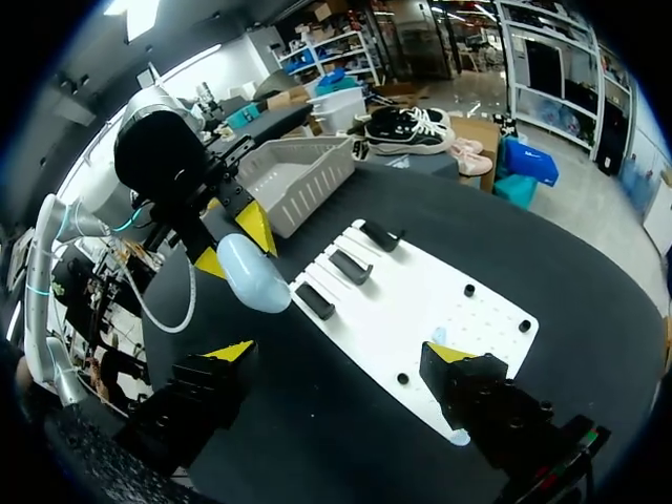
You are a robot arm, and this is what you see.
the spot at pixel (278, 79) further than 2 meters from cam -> Yes.
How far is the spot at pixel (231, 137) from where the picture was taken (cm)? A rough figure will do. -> 133
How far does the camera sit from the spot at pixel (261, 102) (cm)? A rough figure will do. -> 196
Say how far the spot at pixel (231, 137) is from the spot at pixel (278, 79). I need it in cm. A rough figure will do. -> 279
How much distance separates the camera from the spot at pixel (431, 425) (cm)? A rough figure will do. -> 16
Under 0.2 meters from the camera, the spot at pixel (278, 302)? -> Yes.
